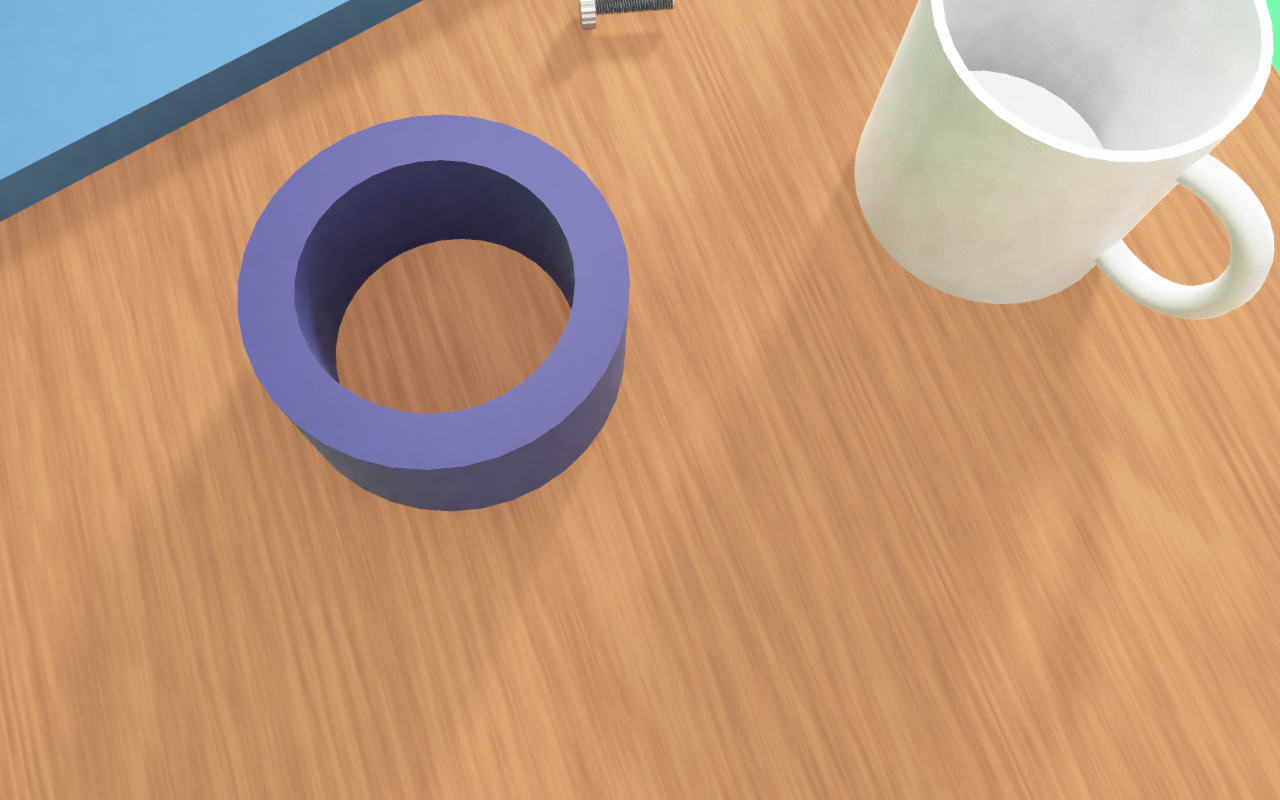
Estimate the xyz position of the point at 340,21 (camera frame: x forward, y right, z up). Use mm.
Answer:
(357, -102, 129)

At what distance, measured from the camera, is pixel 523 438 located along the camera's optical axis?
0.27m

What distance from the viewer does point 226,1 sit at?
35.0 centimetres

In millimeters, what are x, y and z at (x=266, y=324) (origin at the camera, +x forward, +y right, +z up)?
(280, -100, 20)

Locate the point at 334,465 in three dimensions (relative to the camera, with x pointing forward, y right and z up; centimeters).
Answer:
(30.6, -8.9, -1.9)

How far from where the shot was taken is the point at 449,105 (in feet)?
1.18

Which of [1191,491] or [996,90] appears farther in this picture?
[996,90]

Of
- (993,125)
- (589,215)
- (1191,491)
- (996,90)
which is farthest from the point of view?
(996,90)

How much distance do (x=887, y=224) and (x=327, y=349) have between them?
0.18 metres

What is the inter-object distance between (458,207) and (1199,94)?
8.73 inches

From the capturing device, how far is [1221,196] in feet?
0.90

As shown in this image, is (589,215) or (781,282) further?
(781,282)

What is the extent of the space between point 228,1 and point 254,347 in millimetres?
144

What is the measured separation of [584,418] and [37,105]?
0.21 m

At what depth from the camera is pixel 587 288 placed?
0.29 m

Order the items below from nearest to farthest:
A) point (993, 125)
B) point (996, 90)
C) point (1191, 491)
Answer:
point (993, 125), point (1191, 491), point (996, 90)

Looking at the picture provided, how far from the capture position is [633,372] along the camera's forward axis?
331 millimetres

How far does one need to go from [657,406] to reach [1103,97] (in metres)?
0.18

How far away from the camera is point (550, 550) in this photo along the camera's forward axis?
31.2 cm

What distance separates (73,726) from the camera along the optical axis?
291 millimetres

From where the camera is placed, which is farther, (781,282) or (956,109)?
(781,282)

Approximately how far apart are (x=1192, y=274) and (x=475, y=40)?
258 mm

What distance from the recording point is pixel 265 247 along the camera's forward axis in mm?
287
